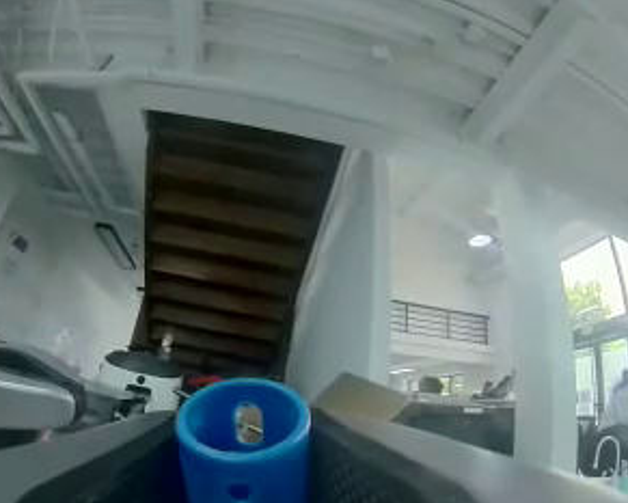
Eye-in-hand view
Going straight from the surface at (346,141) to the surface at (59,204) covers 2.79 m.
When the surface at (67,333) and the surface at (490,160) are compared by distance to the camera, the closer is the surface at (67,333).
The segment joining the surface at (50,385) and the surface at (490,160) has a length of 2.22 m.
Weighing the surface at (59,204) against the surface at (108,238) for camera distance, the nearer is the surface at (59,204).
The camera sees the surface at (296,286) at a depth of 2.62 m.
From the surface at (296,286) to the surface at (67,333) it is 1.76 m.
